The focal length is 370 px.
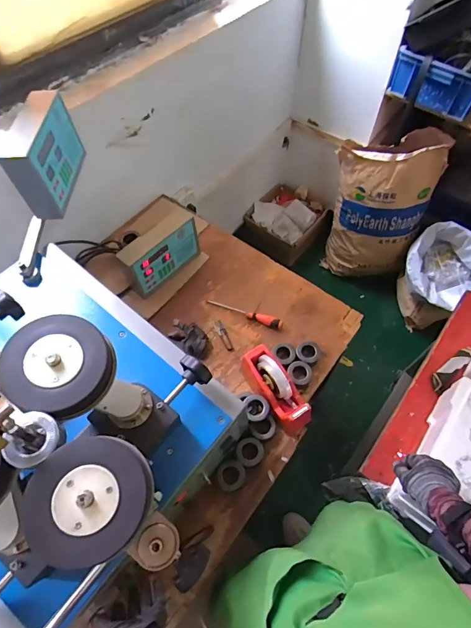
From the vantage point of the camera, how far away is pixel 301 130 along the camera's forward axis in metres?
1.638

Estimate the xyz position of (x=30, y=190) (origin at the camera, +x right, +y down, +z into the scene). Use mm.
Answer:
(-391, -236, 715)

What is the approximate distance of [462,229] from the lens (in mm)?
1430

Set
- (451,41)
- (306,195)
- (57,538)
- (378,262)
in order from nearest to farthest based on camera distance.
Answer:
(57,538) → (451,41) → (378,262) → (306,195)

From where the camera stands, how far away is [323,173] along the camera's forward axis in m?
1.721

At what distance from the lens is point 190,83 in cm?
109.4

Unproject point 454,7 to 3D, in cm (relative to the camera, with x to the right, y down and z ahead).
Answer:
(61.9, -86.4, 101.6)

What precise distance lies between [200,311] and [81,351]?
21.28 inches

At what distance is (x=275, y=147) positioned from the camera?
5.751 ft

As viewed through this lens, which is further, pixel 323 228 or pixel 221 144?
pixel 323 228

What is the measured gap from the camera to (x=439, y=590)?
11.17 inches

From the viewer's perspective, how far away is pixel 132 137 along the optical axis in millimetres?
1029

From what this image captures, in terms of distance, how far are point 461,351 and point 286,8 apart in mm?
1297

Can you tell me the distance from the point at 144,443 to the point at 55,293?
0.378 meters

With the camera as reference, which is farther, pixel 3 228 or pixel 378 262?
pixel 378 262

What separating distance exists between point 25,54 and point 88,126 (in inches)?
6.97

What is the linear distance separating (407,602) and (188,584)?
0.337 m

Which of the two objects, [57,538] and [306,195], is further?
[306,195]

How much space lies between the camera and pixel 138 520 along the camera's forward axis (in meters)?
0.423

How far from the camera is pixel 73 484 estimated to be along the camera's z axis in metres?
0.424

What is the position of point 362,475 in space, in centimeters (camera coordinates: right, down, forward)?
(27.2, 34.5, 77.8)

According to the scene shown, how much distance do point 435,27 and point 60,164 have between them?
3.763ft

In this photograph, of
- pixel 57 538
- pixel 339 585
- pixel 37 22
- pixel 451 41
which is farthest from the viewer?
pixel 451 41
